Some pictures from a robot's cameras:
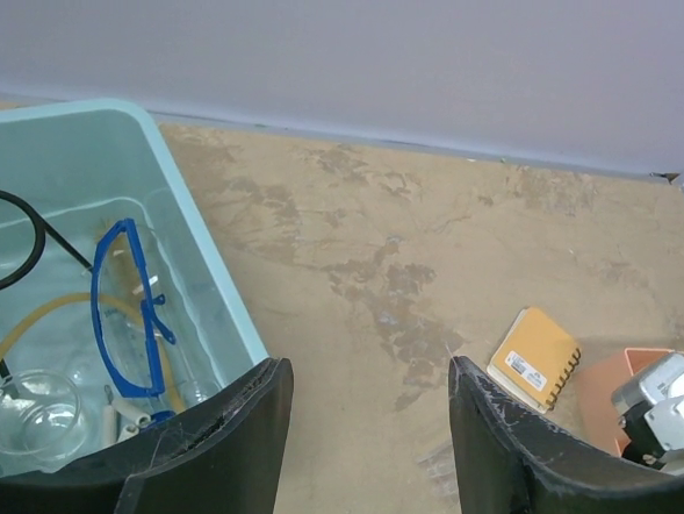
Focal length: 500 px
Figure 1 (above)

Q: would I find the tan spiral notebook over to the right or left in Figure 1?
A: right
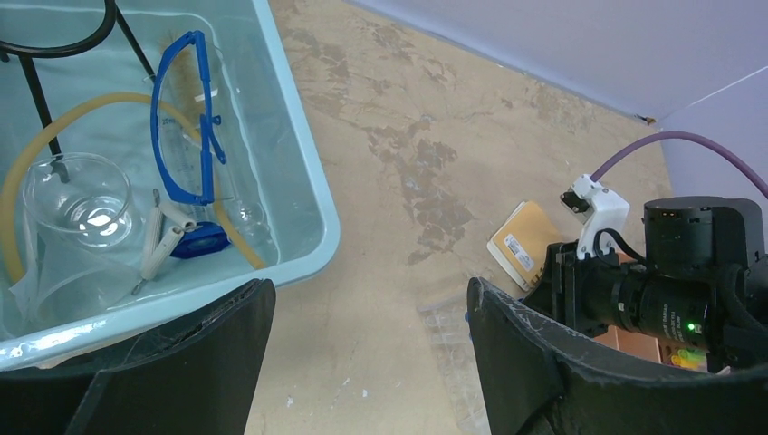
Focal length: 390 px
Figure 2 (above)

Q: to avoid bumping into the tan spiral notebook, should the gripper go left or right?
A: left
